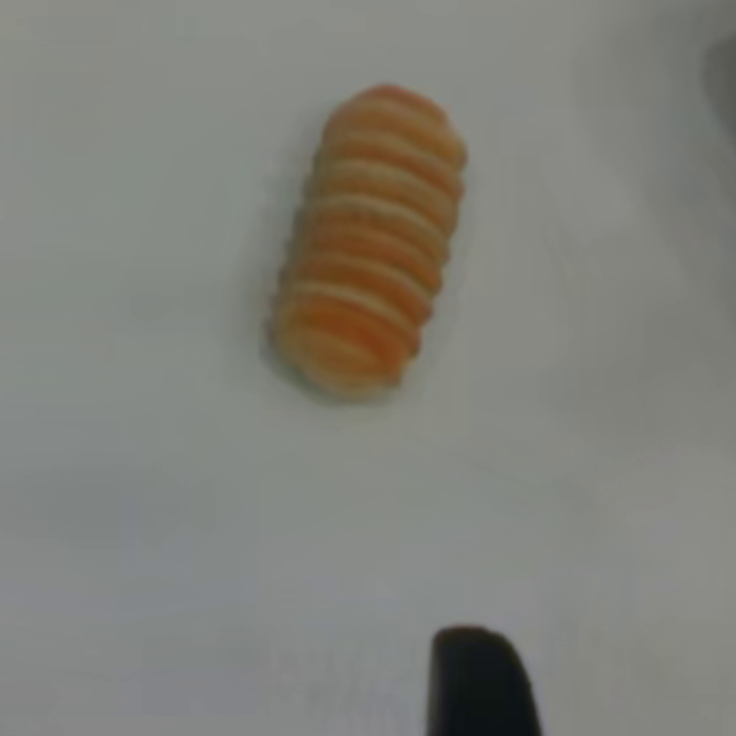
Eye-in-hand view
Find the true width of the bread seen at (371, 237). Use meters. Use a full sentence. From the image, the width of the bread seen at (371, 237) is estimated at 0.064 meters.
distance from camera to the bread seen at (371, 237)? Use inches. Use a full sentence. The bread seen at (371, 237) sits 20.8 inches from the camera.
